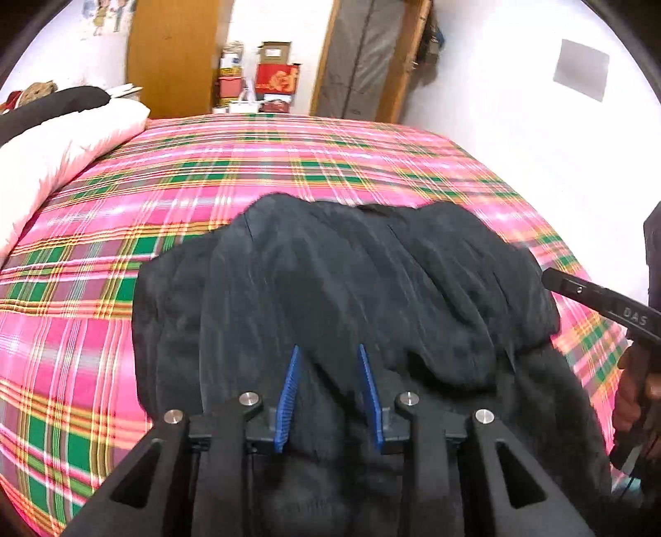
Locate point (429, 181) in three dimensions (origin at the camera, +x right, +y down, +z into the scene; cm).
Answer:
(27.2, -26.7, 59.3)

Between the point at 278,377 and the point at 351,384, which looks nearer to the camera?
the point at 278,377

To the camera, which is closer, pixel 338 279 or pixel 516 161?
pixel 338 279

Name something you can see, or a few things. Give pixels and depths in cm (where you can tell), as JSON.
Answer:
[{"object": "black pillow", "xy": [58, 107]}, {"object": "pink plaid bedspread", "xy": [288, 165], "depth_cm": 51.4}, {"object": "wooden wardrobe", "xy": [173, 62]}, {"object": "black padded jacket", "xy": [351, 285], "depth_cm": 17.5}]

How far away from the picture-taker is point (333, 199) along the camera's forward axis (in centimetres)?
43.4

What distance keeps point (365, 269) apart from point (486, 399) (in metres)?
0.140

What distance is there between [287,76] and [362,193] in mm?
2207

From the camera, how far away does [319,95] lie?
225.1 centimetres

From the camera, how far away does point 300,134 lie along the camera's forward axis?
69.9 cm

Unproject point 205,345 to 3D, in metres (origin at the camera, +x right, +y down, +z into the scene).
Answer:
(-0.076, 0.039, 0.144)

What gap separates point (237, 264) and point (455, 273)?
176mm

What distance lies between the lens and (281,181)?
1.484ft

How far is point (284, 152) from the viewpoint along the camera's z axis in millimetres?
571

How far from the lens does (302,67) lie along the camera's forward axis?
5.911ft

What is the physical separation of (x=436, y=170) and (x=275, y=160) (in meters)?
0.471

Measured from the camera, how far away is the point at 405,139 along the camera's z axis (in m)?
0.853

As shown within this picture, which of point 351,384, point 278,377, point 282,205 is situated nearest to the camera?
point 278,377

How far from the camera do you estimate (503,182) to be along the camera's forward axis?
65.7cm
